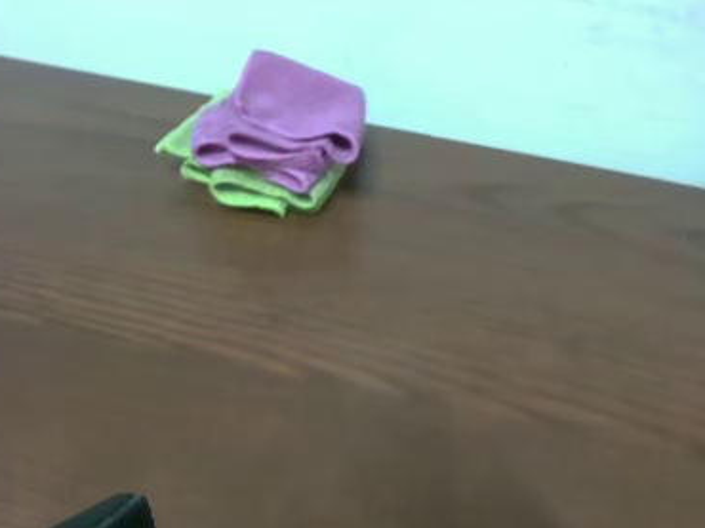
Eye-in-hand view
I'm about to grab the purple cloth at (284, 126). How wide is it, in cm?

~10.5 centimeters

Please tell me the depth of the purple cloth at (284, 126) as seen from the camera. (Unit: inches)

~17.7 inches

